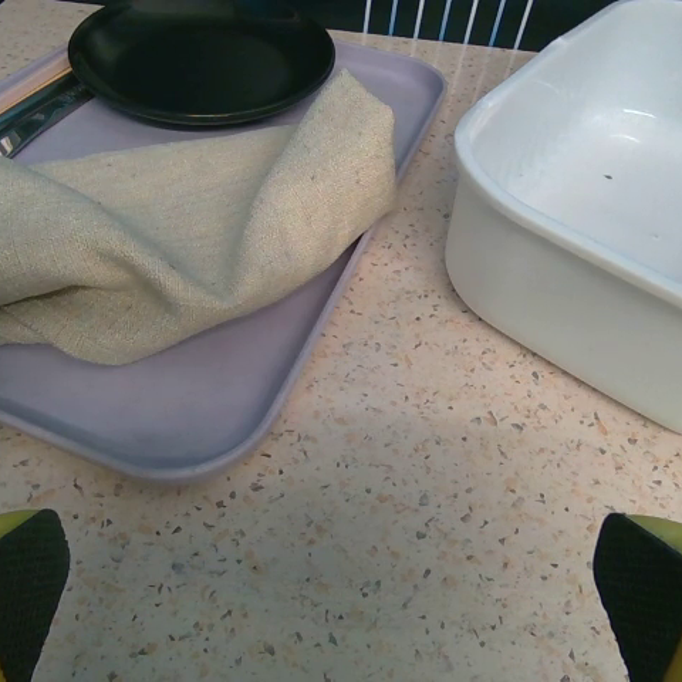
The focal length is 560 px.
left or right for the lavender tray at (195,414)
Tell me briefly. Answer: Looks like left.
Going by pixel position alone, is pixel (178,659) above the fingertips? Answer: No.
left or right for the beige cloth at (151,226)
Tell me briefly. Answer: Looks like left.
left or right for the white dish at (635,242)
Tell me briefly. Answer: Looks like right.
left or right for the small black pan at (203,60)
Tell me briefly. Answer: Looks like left.
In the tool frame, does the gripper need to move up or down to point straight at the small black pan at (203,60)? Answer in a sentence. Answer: Move the gripper up.
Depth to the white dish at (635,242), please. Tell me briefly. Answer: 26.5 cm.
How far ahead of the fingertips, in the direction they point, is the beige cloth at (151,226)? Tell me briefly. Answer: About 16.4 cm, forward only.
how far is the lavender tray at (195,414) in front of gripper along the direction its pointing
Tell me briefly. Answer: Something like 8.5 cm.
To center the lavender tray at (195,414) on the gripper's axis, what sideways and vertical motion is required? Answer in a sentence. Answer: Go 4.5 cm left and 3.3 cm down.
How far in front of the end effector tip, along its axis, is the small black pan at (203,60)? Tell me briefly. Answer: Around 31.7 cm to go.
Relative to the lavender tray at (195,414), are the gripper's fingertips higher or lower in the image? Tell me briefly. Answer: The gripper's fingertips are lower in the image.
